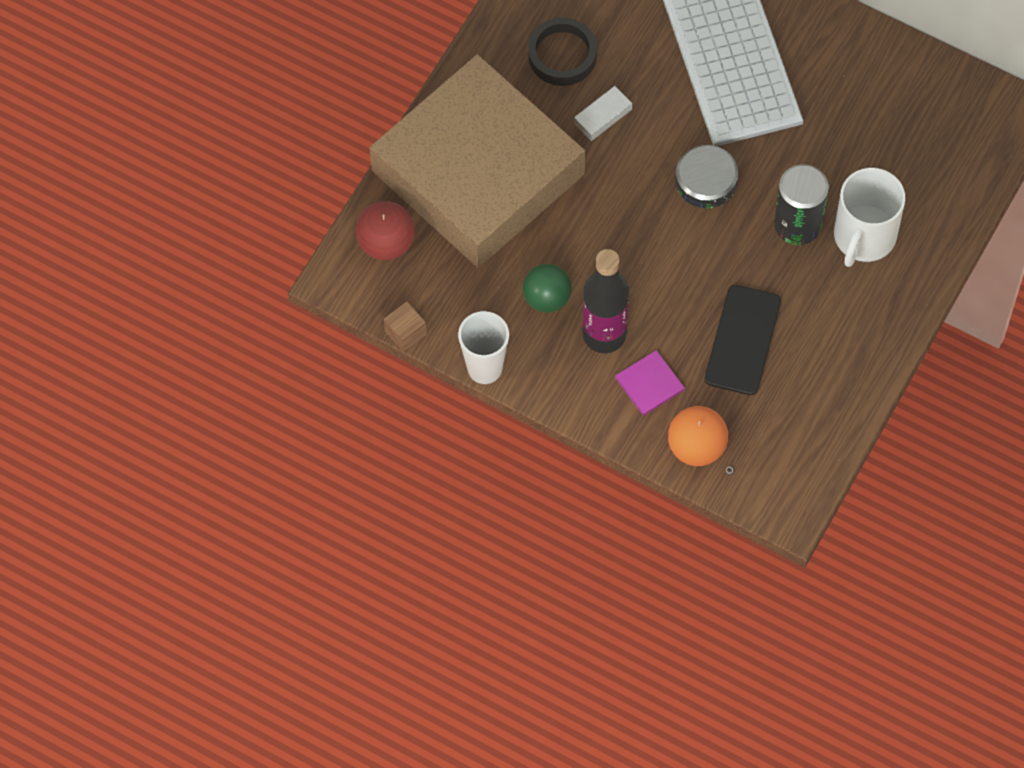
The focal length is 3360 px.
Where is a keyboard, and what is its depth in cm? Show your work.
Location: (734, 68)
Edges: (690, 76), (776, 47)
Size in the image = √((776 - 690)² + (76 - 47)²) = 91 px
True size ≈ 12.9 cm
Depth = focal length · true size / size in the image = 3360 · 12.9 / 91 = 476.3 cm
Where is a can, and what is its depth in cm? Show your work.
Location: (801, 204)
Edges: (777, 201), (824, 208)
Size in the image = √((824 - 777)² + (208 - 201)²) = 48 px
True size ≈ 6.4 cm
Depth = focal length · true size / size in the image = 3360 · 6.4 / 48 = 448.0 cm
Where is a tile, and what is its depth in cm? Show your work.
Location: (649, 383)
Edges: (629, 396), (670, 370)
Size in the image = √((670 - 629)² + (396 - 370)²) = 49 px
True size ≈ 6.7 cm
Depth = focal length · true size / size in the image = 3360 · 6.7 / 49 = 459.4 cm
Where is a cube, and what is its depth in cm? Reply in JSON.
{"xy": [405, 326], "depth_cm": 452.8}
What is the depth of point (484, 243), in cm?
455.5
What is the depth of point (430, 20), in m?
5.728
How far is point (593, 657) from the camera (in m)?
5.269
